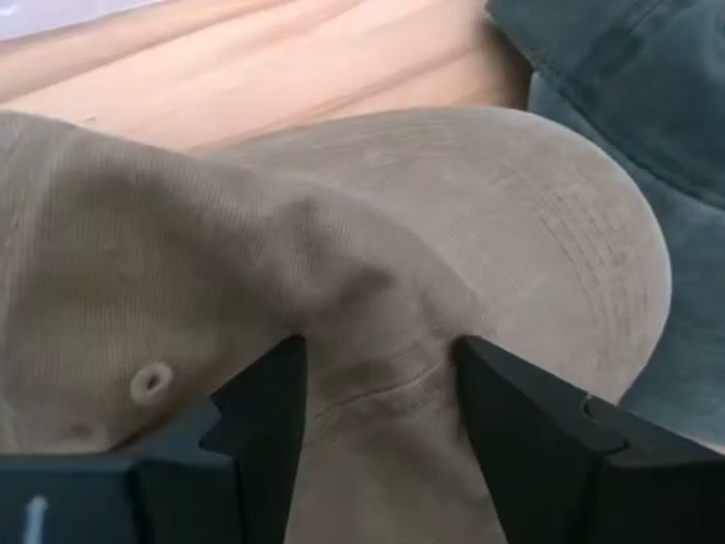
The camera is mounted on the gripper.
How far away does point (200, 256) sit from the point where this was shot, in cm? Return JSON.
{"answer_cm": 9.7}
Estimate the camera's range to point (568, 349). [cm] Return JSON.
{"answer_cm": 12.4}
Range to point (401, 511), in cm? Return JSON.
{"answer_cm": 11.3}
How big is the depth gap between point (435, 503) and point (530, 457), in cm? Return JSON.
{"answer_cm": 3.8}
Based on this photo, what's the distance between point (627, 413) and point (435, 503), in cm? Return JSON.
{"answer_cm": 5.8}
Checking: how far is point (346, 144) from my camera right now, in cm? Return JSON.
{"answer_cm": 12.7}
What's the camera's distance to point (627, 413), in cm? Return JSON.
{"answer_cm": 6.9}
